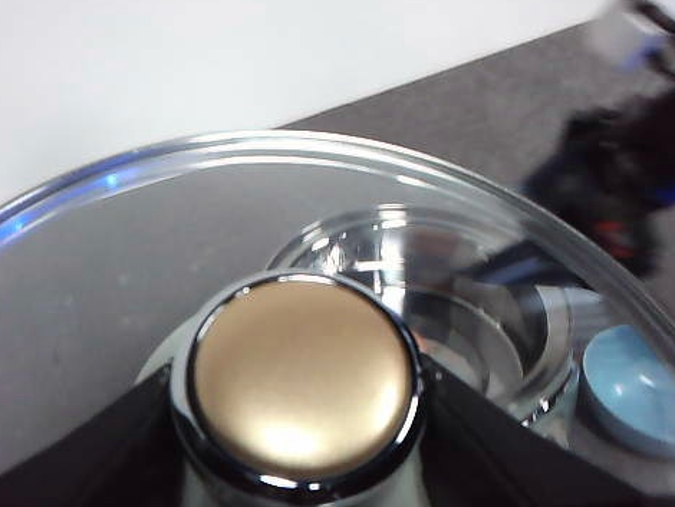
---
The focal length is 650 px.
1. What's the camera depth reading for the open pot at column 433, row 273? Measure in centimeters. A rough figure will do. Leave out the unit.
21
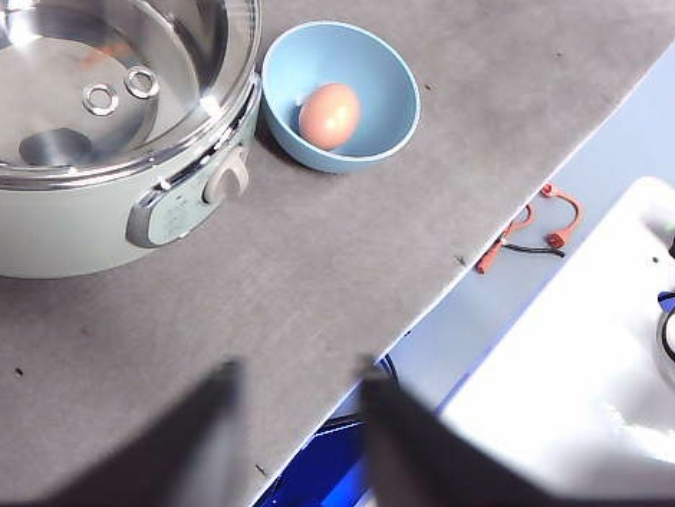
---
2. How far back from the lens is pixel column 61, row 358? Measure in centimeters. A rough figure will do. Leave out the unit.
39
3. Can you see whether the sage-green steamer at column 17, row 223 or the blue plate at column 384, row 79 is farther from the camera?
blue plate
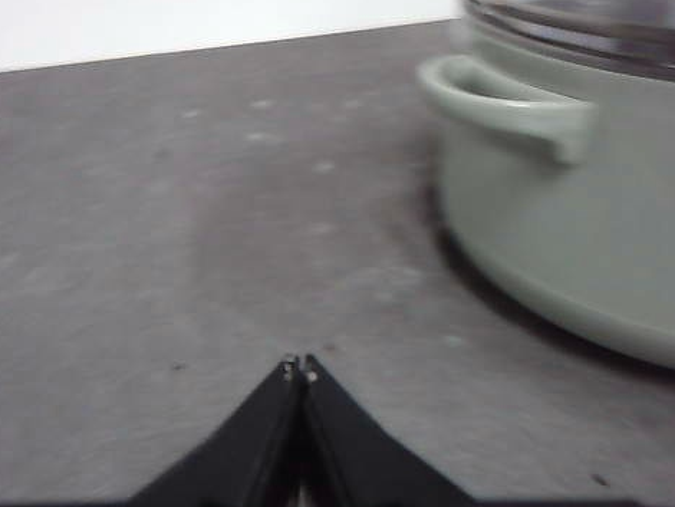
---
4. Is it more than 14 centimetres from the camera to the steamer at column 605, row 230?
Yes.
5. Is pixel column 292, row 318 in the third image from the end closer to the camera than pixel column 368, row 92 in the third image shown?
Yes.
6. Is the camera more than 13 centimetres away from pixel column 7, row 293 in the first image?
Yes.
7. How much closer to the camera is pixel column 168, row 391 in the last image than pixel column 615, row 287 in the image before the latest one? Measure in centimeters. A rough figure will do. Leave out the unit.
29
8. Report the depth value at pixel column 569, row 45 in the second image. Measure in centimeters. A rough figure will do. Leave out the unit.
63
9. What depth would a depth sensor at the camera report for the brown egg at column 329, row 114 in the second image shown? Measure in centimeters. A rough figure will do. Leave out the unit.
47
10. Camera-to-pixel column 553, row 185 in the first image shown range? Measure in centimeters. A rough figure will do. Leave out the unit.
41
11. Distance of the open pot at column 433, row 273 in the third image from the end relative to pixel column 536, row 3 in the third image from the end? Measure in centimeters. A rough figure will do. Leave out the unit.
101
